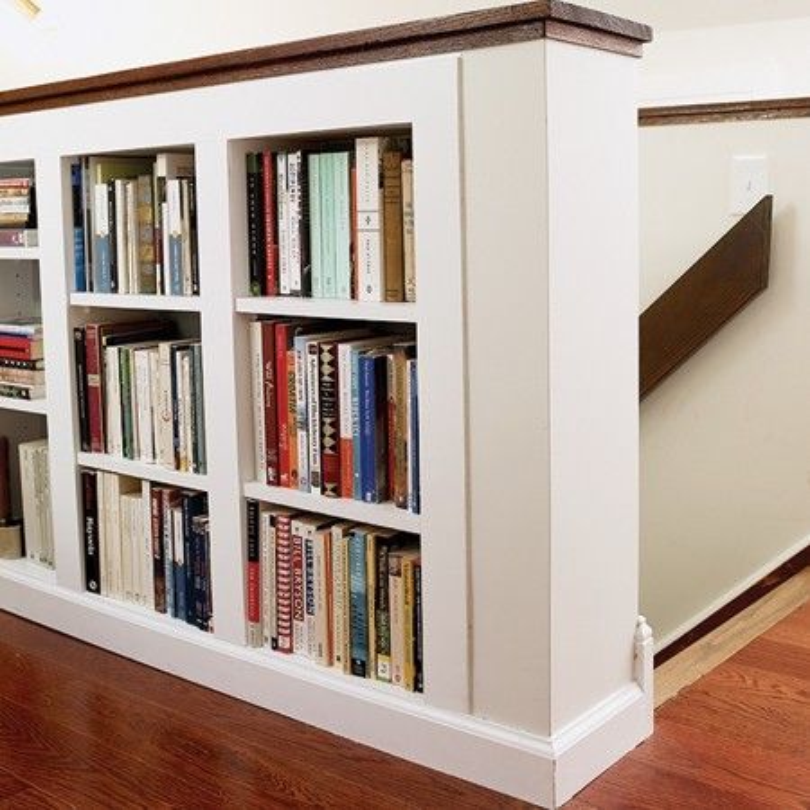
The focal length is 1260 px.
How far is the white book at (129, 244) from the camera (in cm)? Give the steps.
Endpoints: (126, 180), (128, 293)
Actual size ~ 20.1 cm
Size in pixels = sqrt((128 - 126)**2 + (293 - 180)**2) = 113 px
Depth = focal length * actual size / size in pixels = 1260 * 20.1 / 113 = 224.1 cm
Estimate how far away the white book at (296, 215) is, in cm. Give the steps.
Endpoints: (296, 151), (299, 296)
Actual size ~ 22.7 cm
Size in pixels = sqrt((299 - 296)**2 + (296 - 151)**2) = 145 px
Depth = focal length * actual size / size in pixels = 1260 * 22.7 / 145 = 197.3 cm
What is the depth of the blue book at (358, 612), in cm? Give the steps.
Endpoints: (357, 529), (360, 676)
Actual size ~ 22.7 cm
Size in pixels = sqrt((360 - 357)**2 + (676 - 529)**2) = 147 px
Depth = focal length * actual size / size in pixels = 1260 * 22.7 / 147 = 194.6 cm
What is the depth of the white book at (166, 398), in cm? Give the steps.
Endpoints: (165, 342), (164, 466)
Actual size ~ 21.8 cm
Size in pixels = sqrt((165 - 164)**2 + (466 - 342)**2) = 124 px
Depth = focal length * actual size / size in pixels = 1260 * 21.8 / 124 = 221.5 cm
